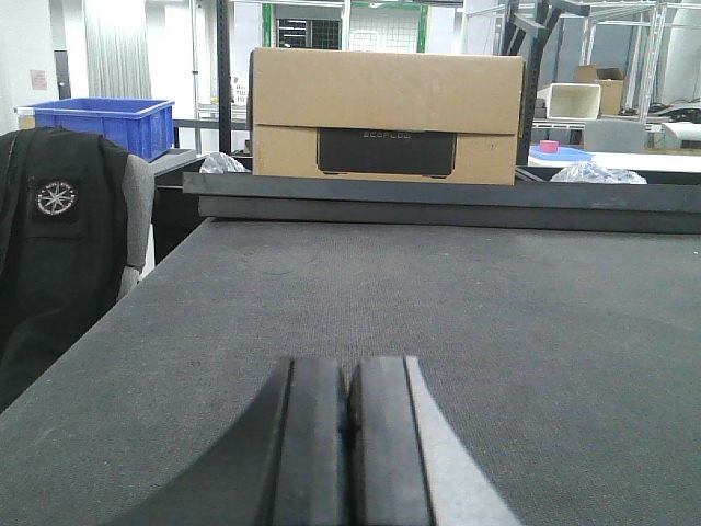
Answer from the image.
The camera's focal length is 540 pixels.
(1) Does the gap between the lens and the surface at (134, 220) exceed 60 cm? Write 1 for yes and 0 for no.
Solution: 1
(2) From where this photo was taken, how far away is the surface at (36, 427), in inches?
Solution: 14.8 in.
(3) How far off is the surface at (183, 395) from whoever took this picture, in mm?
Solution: 418 mm.
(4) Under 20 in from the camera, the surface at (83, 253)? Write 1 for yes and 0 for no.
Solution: 0
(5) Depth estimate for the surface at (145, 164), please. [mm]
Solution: 1083 mm.
